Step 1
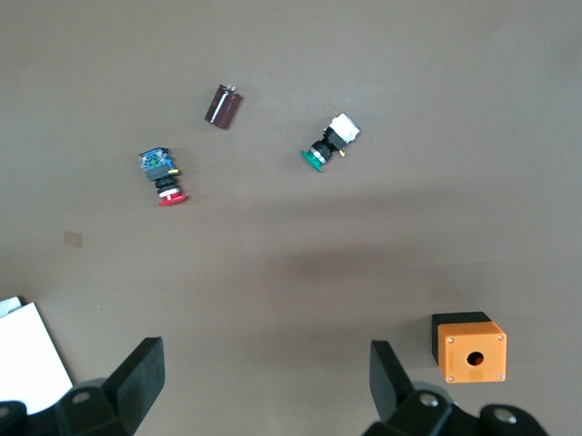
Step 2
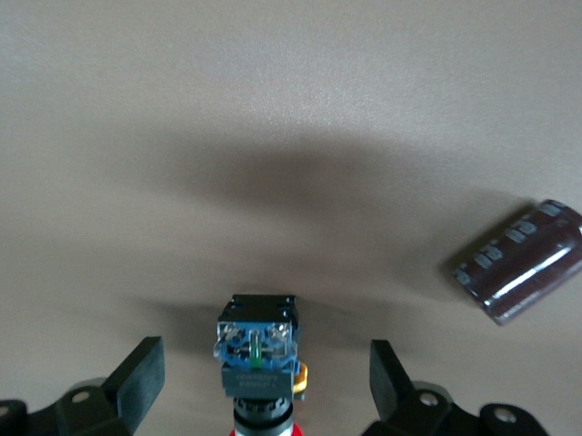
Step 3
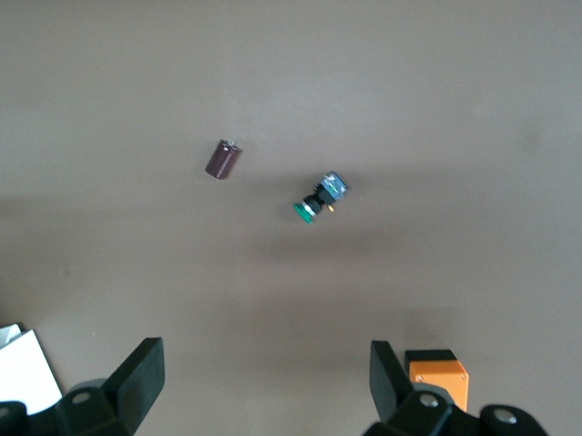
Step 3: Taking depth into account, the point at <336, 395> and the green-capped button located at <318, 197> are 34.8cm apart.
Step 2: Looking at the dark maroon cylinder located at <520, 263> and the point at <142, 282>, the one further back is the point at <142, 282>.
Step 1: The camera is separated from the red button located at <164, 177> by 49.0cm.
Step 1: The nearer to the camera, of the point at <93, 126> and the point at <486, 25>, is the point at <486, 25>.
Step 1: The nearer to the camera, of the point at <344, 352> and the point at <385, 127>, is the point at <385, 127>.
